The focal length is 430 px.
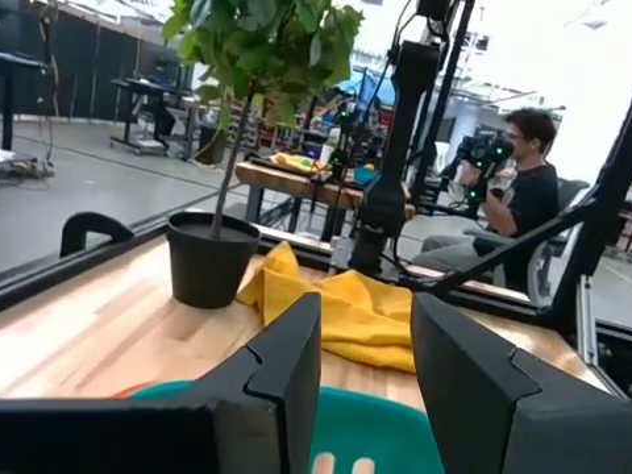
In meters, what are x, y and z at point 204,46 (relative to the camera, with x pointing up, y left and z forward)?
(0.198, 0.115, 0.448)

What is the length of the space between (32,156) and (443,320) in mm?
4966

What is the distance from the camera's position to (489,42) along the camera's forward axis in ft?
15.44

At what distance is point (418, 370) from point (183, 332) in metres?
0.43

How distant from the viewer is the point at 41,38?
16.241ft

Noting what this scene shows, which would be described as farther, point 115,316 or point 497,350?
point 115,316

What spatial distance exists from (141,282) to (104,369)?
19.6 centimetres

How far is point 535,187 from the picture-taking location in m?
1.93

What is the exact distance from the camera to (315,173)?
1985 mm

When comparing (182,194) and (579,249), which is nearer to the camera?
(579,249)

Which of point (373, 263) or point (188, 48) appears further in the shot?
point (373, 263)

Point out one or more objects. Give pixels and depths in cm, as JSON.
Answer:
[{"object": "person", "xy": [523, 178], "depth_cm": 194.1}]

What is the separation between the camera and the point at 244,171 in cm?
189.1

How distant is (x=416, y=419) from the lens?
0.27 metres

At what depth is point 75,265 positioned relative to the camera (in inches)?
21.85

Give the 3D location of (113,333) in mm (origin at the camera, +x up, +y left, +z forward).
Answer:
(-102, 211, 454)

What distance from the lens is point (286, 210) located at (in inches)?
109.52

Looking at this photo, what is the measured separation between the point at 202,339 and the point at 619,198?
0.68 meters
